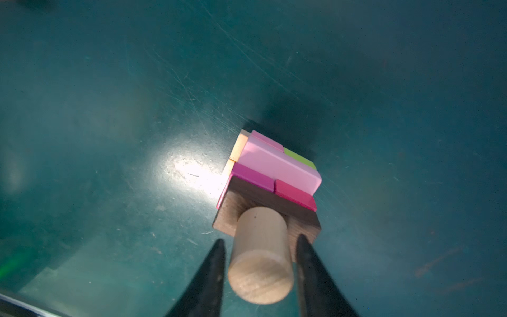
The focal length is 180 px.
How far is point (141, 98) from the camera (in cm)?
16.4
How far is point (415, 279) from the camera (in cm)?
20.5
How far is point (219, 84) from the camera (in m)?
0.155
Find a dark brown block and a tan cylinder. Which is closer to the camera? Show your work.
Dark brown block: pixel (245, 196), depth ≈ 10.2 cm
Tan cylinder: pixel (261, 275), depth ≈ 7.9 cm
Depths: 7.9 < 10.2
Closer: tan cylinder
